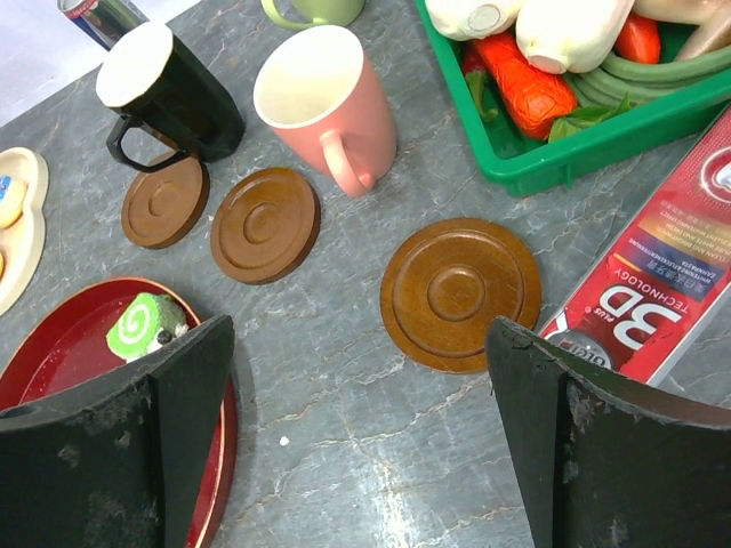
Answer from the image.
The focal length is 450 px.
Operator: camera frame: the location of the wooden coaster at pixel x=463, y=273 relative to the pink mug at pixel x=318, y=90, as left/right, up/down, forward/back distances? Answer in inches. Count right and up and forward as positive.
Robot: 4.0, -5.4, -0.9
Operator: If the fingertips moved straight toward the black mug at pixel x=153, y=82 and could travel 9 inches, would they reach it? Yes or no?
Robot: No.
